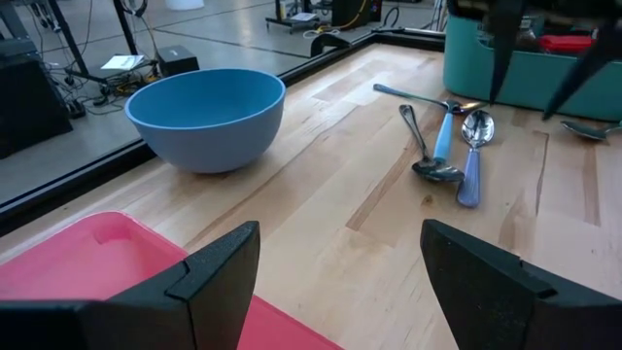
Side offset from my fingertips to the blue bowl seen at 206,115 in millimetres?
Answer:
138 mm left.
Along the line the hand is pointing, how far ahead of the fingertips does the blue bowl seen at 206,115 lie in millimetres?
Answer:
277 mm.
